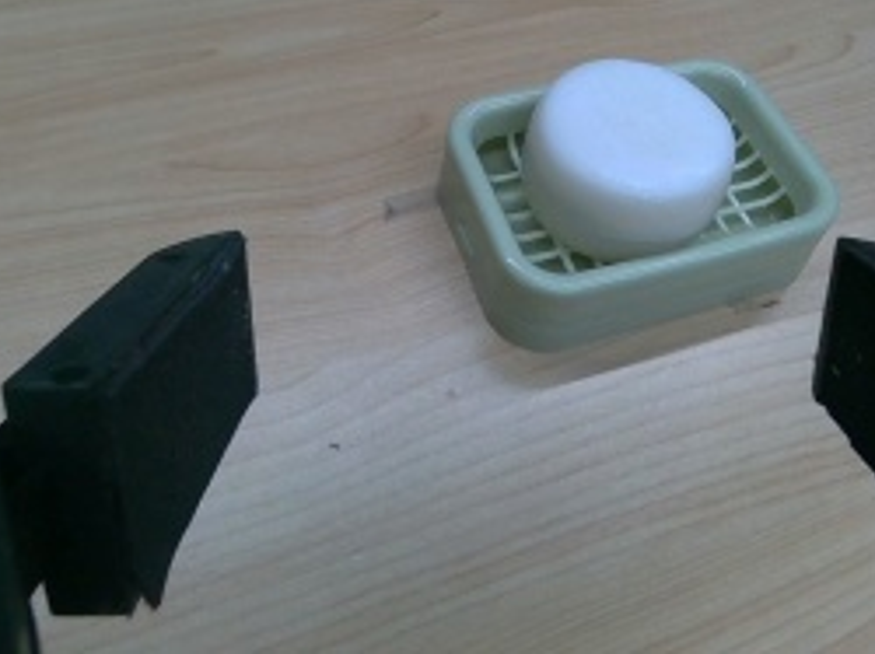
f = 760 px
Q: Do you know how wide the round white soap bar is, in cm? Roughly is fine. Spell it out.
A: Six centimetres
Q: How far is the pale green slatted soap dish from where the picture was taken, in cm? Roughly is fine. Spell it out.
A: Twenty-four centimetres
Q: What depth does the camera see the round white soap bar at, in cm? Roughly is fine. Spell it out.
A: Twenty-three centimetres
